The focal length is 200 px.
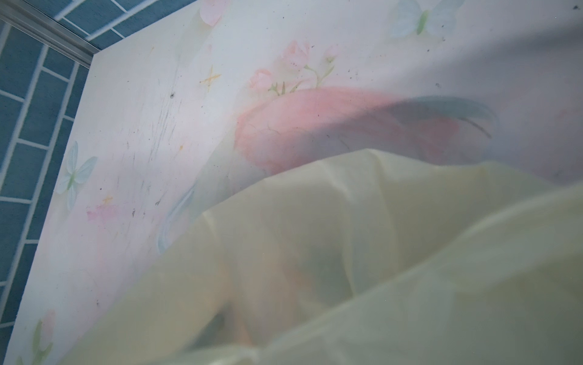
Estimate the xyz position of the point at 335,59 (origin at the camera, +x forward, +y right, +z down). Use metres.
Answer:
(0.162, 0.031, -0.097)

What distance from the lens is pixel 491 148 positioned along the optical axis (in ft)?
0.359

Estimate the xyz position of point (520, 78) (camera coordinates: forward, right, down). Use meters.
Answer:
(0.110, 0.120, -0.057)

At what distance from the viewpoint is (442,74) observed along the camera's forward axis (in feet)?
0.416

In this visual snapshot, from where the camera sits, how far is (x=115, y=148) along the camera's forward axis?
0.931 feet

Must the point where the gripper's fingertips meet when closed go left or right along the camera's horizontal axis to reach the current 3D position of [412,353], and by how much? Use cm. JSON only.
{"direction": "right", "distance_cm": 5.8}

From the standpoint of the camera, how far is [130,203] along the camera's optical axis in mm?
244

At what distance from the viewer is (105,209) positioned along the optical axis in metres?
0.265

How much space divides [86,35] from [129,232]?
1.333ft

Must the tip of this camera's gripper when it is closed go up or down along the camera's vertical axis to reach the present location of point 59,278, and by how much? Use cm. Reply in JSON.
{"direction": "down", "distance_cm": 6.2}

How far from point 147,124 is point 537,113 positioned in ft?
1.155

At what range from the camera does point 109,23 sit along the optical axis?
1.170ft

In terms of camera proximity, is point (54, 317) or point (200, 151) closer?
point (200, 151)

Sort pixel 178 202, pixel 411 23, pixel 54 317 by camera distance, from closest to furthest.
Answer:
1. pixel 411 23
2. pixel 178 202
3. pixel 54 317

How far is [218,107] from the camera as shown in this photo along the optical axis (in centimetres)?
21.0

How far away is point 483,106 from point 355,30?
103 millimetres

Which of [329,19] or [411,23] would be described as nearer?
[411,23]

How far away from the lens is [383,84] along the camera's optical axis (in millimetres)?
141

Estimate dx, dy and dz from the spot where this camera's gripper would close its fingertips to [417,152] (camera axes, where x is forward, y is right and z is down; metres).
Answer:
(0.030, 0.075, -0.072)

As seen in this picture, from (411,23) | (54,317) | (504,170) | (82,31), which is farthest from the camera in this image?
(82,31)

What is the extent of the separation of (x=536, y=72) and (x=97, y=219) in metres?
0.432

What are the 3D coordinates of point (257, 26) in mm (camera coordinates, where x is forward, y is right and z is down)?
(208, -40, -157)

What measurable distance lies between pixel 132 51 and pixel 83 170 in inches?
7.39

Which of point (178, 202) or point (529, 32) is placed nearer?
point (529, 32)

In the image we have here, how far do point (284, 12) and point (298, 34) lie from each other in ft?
0.115

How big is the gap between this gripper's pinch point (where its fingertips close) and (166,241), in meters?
0.170

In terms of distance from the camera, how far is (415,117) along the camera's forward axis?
0.128m
